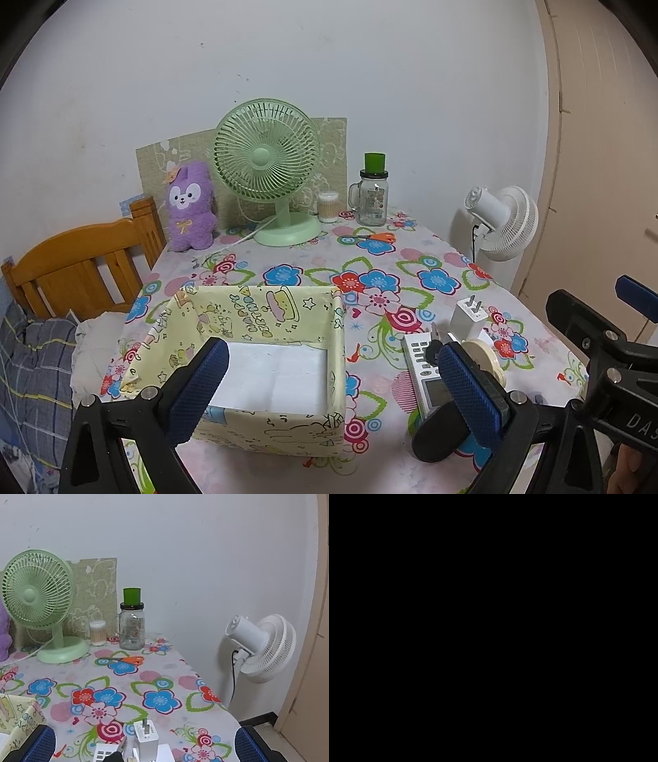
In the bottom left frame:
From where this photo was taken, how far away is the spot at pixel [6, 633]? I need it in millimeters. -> 565 millimeters.
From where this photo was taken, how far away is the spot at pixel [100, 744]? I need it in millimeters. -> 281 millimeters.
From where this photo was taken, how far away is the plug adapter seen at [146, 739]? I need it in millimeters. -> 240 millimeters.
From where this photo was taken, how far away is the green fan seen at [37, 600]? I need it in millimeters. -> 455 millimeters.
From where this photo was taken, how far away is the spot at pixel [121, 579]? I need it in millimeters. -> 724 millimeters.
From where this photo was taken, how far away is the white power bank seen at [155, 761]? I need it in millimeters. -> 253 millimeters.
